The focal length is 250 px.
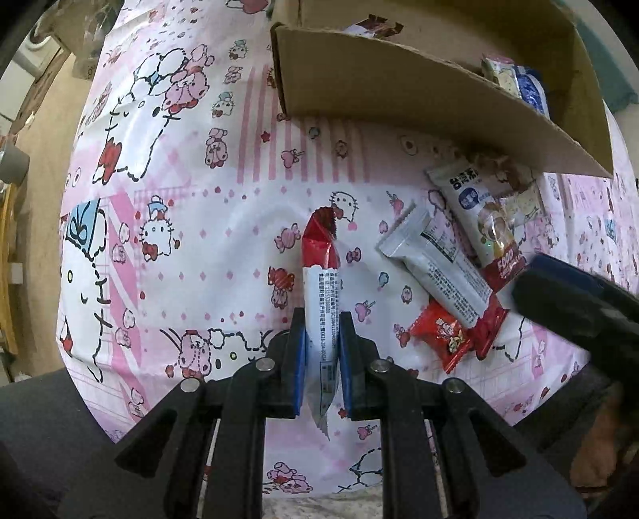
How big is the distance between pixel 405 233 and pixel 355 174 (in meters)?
0.048

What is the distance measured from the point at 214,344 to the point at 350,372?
0.283 ft

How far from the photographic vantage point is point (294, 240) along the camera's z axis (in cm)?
13.5

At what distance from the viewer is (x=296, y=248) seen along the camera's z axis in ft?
0.443

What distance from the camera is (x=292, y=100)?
0.384 feet

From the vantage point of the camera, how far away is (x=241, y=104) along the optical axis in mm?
137

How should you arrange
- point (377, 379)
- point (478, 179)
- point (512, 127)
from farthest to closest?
point (478, 179) > point (512, 127) > point (377, 379)

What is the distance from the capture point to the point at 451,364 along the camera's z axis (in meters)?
0.130

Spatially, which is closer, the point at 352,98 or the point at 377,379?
the point at 377,379

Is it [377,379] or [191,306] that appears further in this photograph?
[191,306]

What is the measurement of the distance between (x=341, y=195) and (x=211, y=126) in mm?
96

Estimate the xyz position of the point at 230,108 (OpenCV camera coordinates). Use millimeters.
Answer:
(-61, -98, 135)

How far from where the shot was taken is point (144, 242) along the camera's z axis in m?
0.122

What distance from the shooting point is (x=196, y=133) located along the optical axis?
13.0 centimetres

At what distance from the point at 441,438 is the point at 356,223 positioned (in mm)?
118

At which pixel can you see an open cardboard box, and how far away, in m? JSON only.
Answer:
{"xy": [399, 88], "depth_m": 0.090}

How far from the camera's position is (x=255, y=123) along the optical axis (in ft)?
0.451

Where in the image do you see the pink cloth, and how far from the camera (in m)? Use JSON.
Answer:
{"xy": [200, 240], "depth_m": 0.127}

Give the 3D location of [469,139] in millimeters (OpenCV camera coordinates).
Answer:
(112, -88, 147)
